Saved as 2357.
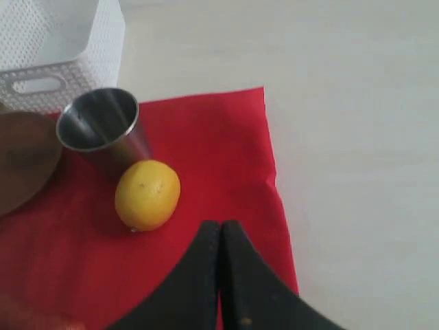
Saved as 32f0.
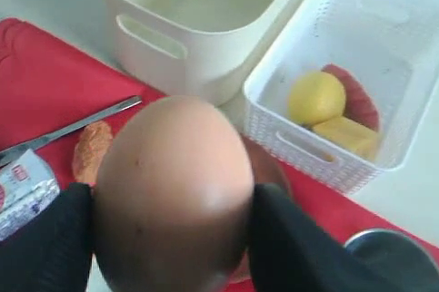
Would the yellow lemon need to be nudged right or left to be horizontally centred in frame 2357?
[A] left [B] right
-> B
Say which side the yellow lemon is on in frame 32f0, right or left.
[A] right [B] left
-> A
